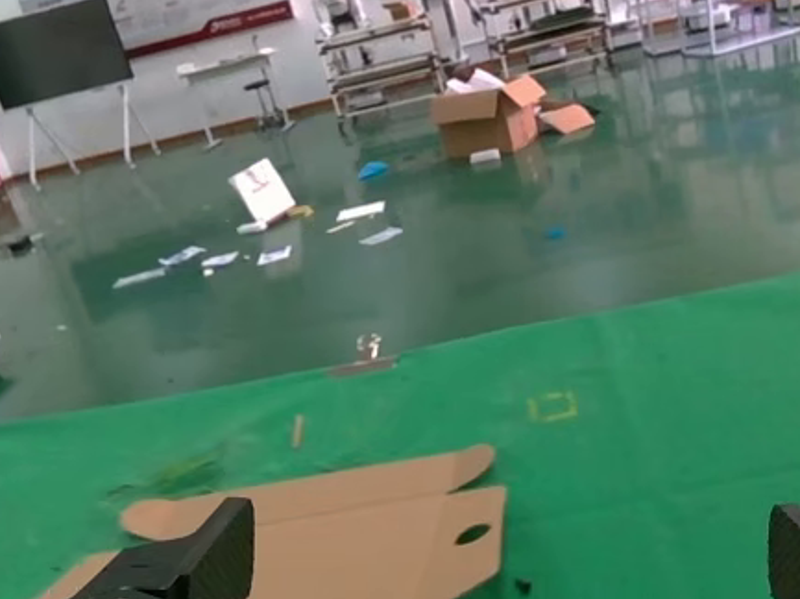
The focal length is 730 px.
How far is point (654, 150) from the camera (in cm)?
413.9
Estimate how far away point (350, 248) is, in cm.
366.2
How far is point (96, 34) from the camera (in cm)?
713.8
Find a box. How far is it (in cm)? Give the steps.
Position in the image: (483, 121)
Endpoints: (441, 132), (534, 110)
Size in the image = sqrt((534 - 441)^2 + (132 - 110)^2) = 96 px
Physical size: about 60.7 cm
Distance from the camera = focal length * physical size / size in the image = 730 * 60.7 / 96 = 461.6 cm
